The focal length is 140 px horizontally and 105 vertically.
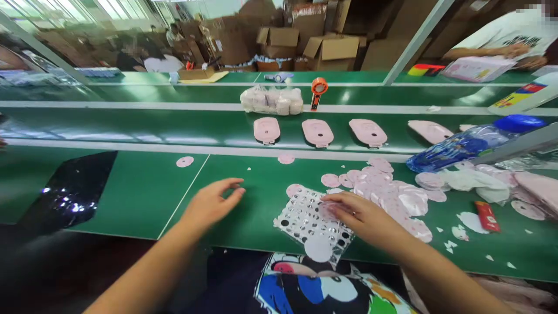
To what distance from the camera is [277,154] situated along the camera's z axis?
43.7cm

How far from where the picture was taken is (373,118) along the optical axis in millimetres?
601

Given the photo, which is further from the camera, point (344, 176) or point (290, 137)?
point (290, 137)

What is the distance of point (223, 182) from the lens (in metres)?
0.269

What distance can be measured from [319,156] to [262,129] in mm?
238

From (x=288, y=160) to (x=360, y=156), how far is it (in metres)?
0.229

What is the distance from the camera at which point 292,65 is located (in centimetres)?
183.8

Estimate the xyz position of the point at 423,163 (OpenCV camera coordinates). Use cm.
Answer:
(37.9, 2.3, 35.9)

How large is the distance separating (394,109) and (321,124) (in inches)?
16.32

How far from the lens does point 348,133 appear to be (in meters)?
0.513

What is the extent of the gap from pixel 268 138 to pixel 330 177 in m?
0.258

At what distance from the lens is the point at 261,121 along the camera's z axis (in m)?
0.538

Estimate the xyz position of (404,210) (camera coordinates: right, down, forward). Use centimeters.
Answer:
(28.7, 15.9, 31.2)

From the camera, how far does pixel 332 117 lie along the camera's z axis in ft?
1.935

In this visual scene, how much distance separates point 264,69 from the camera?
5.973 ft

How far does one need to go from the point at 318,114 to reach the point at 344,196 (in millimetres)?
513

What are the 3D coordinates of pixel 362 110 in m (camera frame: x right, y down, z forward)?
(0.384, -0.281, 0.626)

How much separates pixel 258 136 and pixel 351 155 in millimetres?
319

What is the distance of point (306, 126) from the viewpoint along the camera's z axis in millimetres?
511
